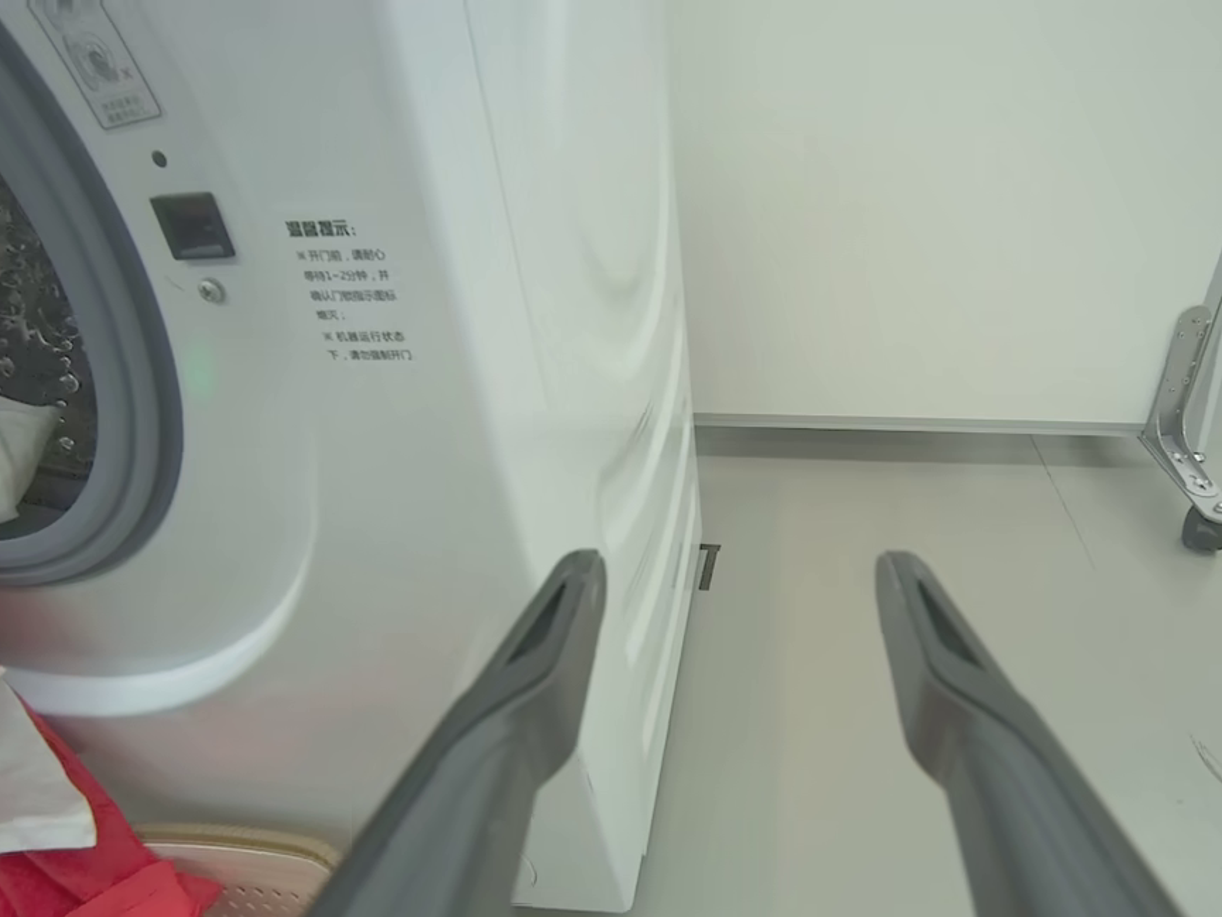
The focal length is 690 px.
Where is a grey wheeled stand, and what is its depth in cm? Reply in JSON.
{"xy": [1212, 517], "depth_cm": 74.2}
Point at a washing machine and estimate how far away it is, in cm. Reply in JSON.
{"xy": [270, 228], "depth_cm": 20.8}
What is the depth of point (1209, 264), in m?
0.748
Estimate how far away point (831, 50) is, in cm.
67.2
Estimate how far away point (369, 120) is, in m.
0.191
